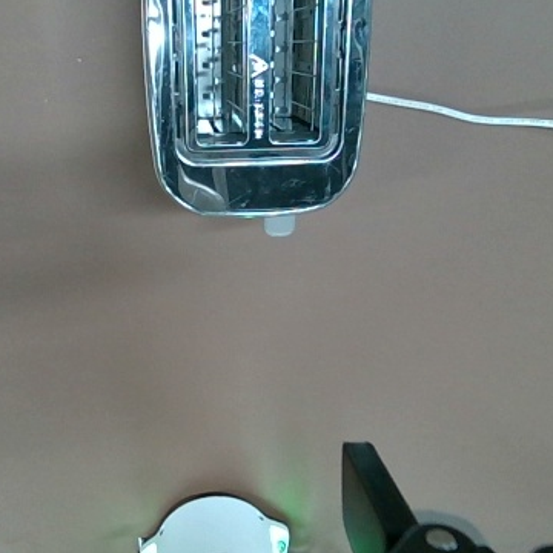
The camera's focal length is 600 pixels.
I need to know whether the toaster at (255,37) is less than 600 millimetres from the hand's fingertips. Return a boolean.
true
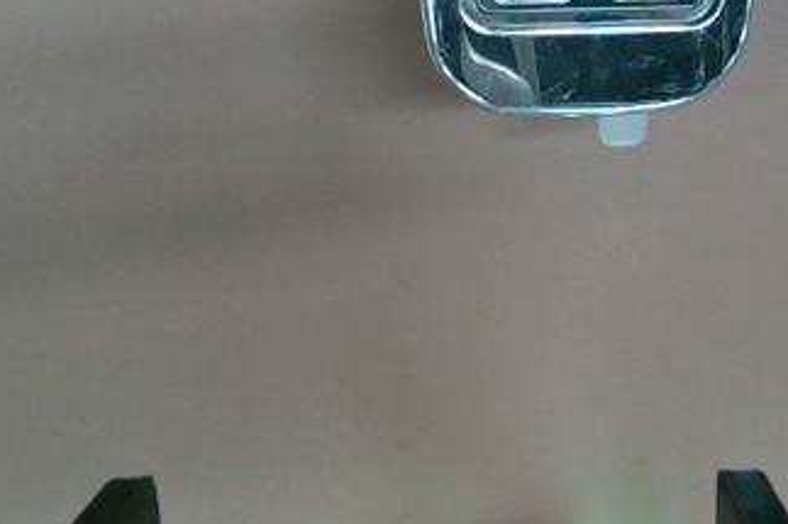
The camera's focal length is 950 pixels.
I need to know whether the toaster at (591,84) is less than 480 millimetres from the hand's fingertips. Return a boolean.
true
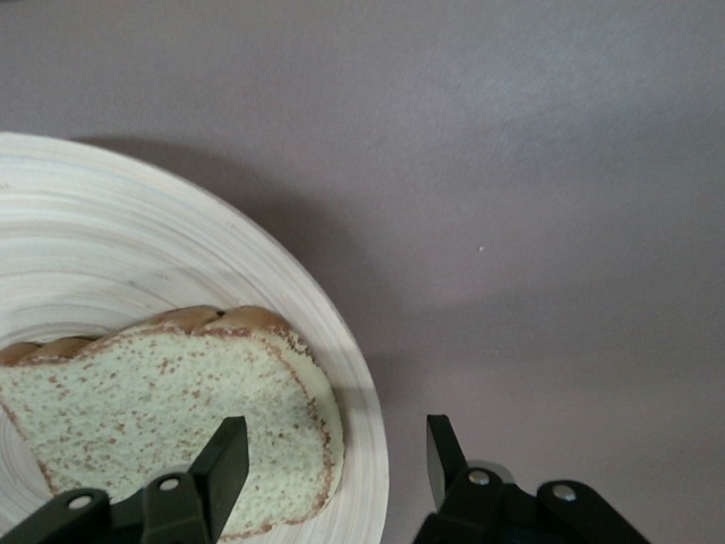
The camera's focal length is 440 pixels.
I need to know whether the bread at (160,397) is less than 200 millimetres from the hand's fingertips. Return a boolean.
true
